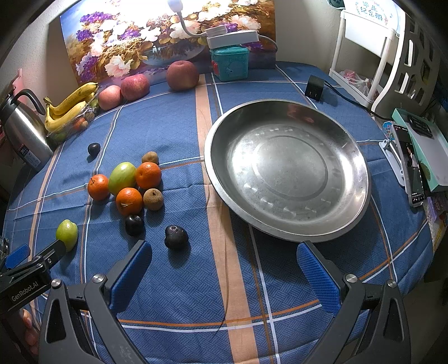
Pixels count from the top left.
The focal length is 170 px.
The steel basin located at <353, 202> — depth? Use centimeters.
17.7 cm.
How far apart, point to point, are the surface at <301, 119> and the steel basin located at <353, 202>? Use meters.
0.162 m.
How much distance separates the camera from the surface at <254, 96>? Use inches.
12.2 in.
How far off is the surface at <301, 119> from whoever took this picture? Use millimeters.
255 mm.
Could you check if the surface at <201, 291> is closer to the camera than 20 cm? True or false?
True.
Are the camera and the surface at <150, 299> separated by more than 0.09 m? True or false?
True.
